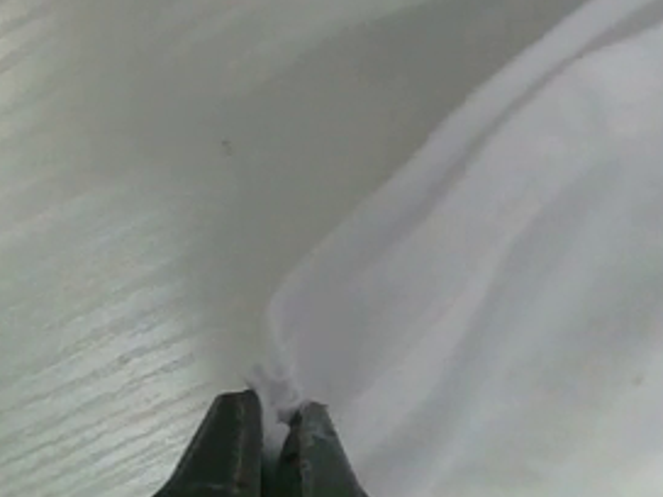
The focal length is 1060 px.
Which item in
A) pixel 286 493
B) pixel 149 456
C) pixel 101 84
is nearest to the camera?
pixel 286 493

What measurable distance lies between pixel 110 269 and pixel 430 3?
0.071m

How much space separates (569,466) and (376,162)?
79 millimetres

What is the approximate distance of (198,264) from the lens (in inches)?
7.32

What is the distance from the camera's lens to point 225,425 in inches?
5.13

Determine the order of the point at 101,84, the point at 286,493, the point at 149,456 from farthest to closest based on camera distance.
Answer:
the point at 149,456 → the point at 101,84 → the point at 286,493

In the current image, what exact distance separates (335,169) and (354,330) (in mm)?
31

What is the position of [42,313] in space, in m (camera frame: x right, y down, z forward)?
(-0.052, 0.012, 0.184)

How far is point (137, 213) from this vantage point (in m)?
0.181

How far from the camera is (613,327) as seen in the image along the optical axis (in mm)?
206

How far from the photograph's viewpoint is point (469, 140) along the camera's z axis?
18.6 cm

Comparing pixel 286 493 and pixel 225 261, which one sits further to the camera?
pixel 225 261

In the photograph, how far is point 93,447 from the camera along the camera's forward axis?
196 millimetres

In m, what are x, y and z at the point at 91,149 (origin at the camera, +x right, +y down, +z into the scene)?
(-0.040, -0.016, 0.175)

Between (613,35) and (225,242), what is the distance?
0.075 metres

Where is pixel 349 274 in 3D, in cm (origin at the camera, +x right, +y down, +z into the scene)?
(0.3, 0.5, 19.2)

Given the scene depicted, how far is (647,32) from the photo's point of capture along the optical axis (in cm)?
18.5

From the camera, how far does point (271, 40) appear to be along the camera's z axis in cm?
17.4

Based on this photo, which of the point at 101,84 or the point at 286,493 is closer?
the point at 286,493

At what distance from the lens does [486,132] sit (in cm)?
18.6

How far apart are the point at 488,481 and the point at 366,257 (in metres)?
0.057
